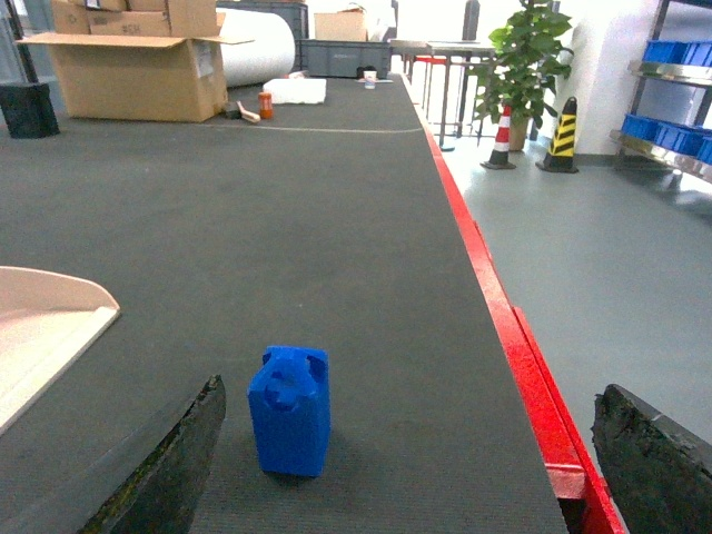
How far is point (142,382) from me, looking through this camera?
It's about 40.4 centimetres away.
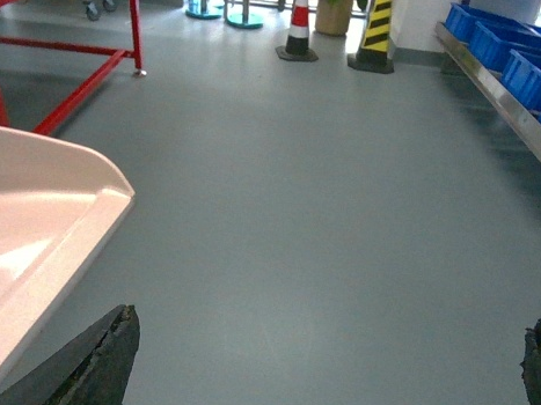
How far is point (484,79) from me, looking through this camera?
It's about 256.2 centimetres away.
